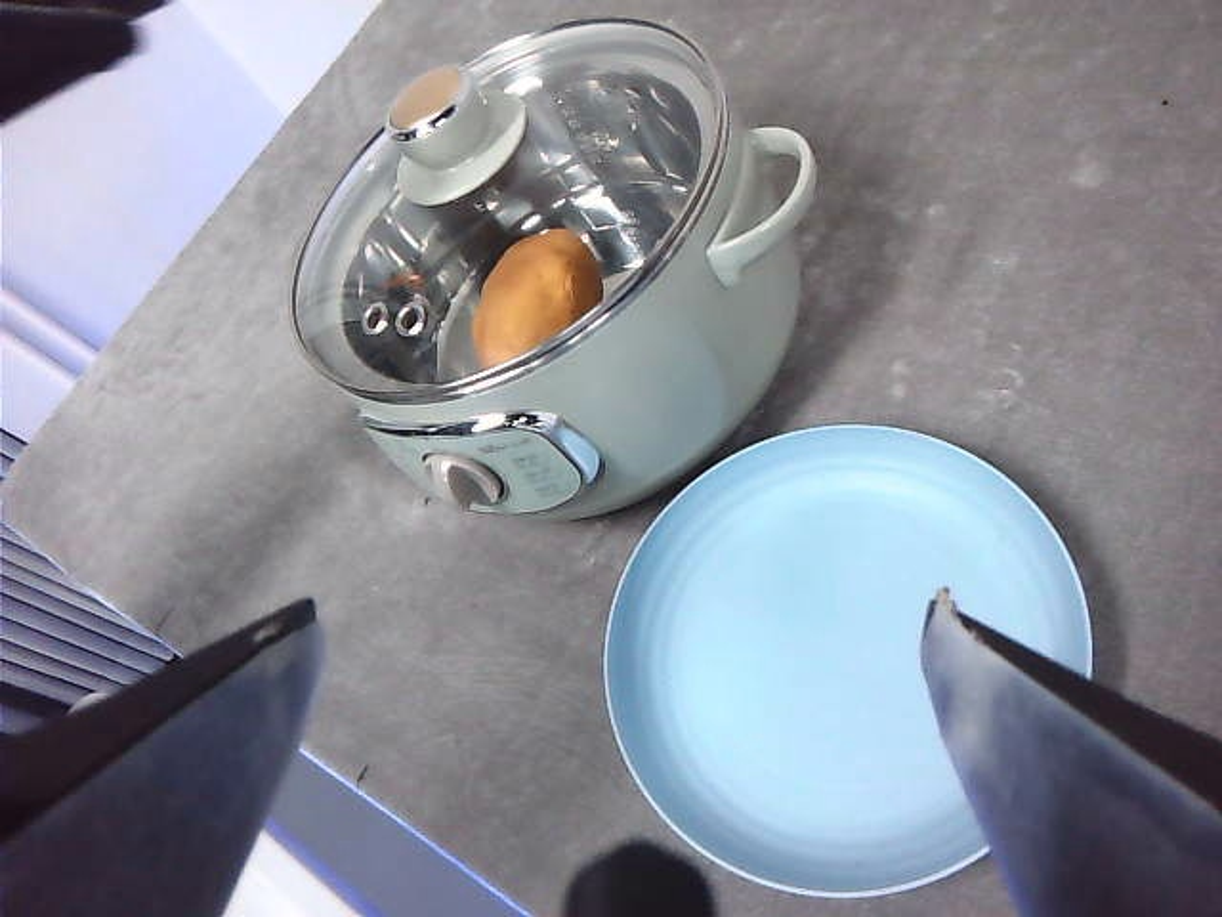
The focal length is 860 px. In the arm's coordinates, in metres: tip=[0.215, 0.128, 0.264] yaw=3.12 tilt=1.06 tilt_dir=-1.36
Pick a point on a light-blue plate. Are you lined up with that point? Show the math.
Light-blue plate: at (774, 725)
Spot straight below the gripper: (866, 900)
Gap right in the image ≈ -0.029 m
Gap up in the image ≈ 0.070 m
Image right, in the arm's axes = (cos(yaw), sin(yaw)) = (cos(3.12), sin(3.12)) = (-1.000, 0.022)
Image up, in the arm's axes = (-sin(yaw), cos(yaw)) = (-0.022, -1.000)
Move = gap right × image right + gap up × image up = -0.029 × (-1.000, 0.022) + 0.070 × (-0.022, -1.000) = (0.027, -0.071) m
Goal = tip + move = (0.215, 0.128) + (0.027, -0.071) = (0.242, 0.057) m
Length of the move = √(0.027² + (-0.071)²) = 0.076 m
Lined up (within 0.02 m)? 0.076 ≥ 0.02, so no
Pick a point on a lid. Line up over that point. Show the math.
Lid: at (583, 128)
Spot straight below the gripper: (866, 900)
Gap right in the image ≈ -0.078 m
Gap up in the image ≈ 0.366 m
Image right, in the arm's axes = (cos(yaw), sin(yaw)) = (cos(3.12), sin(3.12)) = (-1.000, 0.022)
Image up, in the arm's axes = (-sin(yaw), cos(yaw)) = (-0.022, -1.000)
Move = gap right × image right + gap up × image up = -0.078 × (-1.000, 0.022) + 0.366 × (-0.022, -1.000) = (0.070, -0.368) m
Goal = tip + move = (0.215, 0.128) + (0.070, -0.368) = (0.285, -0.240) m
Length of the move = √(0.070² + (-0.368)²) = 0.375 m
Lined up before the move (within 0.02 m)? 0.375 ≥ 0.02, so no
